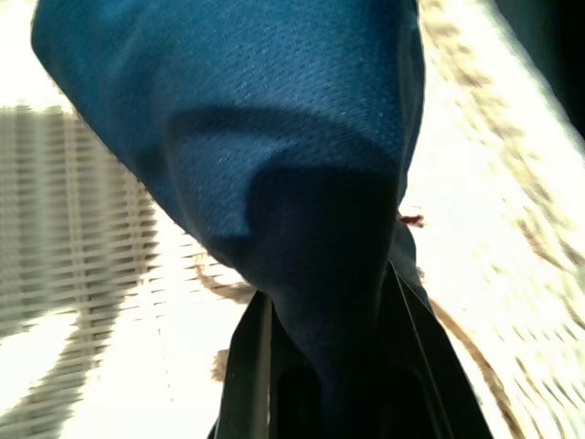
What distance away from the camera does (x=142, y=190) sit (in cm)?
16.8

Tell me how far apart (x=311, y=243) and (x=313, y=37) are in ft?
0.100

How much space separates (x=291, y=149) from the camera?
54mm

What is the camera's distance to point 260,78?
5.2 centimetres

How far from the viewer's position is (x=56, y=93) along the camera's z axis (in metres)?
0.179

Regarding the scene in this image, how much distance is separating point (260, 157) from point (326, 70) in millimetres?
16

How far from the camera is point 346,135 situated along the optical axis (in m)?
0.054

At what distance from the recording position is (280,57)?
0.051 m

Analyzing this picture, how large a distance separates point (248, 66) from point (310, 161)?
0.017 metres

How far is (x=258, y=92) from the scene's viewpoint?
52 millimetres

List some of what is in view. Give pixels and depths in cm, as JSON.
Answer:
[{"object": "navy blue garment", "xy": [273, 137], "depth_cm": 5.4}]

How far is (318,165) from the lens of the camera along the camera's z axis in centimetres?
5.5

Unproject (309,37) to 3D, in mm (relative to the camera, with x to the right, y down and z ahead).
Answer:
(3, -26, 50)

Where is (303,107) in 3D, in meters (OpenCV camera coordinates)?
(0.002, -0.016, 0.052)
